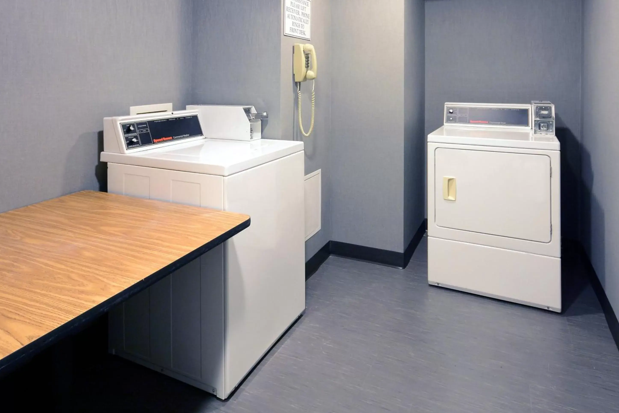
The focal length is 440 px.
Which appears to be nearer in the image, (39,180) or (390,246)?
(39,180)

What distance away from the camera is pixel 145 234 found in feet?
4.50

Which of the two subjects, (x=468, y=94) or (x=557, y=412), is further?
(x=468, y=94)

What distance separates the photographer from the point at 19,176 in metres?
1.70

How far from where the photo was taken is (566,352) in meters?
2.12

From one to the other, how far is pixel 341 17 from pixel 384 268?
5.76 ft

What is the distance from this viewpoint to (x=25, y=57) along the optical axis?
167cm

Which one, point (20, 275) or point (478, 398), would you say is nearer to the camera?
point (20, 275)

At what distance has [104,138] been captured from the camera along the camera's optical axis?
1.97 m

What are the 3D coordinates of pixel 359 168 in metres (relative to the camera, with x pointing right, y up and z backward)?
(0.36, 0.27, -3.16)

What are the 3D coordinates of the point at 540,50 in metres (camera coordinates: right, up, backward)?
(1.69, 1.14, -3.25)

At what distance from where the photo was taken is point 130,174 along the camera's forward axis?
74.4 inches

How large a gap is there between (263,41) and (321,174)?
3.33 ft

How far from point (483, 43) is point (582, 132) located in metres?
0.97

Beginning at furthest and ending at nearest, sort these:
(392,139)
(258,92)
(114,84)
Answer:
1. (392,139)
2. (258,92)
3. (114,84)

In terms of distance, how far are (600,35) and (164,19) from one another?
2.44 meters

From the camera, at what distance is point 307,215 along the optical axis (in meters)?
2.90

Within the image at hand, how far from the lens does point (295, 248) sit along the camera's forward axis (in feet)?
7.59

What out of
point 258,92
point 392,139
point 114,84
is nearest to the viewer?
point 114,84

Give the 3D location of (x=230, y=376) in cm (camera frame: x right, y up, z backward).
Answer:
(-32, -69, -181)

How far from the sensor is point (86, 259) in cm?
118

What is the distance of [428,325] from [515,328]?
0.45 metres

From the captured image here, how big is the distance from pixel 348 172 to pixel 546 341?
1.62m
